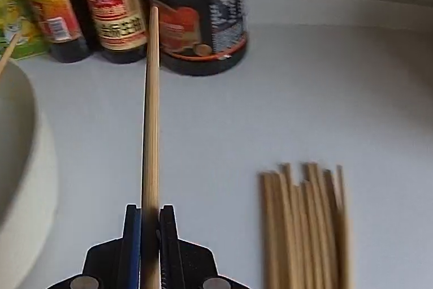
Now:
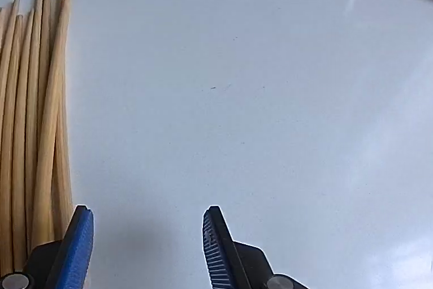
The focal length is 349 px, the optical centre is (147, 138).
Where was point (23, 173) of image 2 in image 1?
out of view
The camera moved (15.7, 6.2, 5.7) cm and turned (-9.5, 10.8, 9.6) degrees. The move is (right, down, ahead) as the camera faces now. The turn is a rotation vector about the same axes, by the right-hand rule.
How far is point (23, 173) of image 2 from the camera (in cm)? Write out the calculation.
Match in image 1: out of view, so can't triangulate
Depth ≈ 16.5 cm
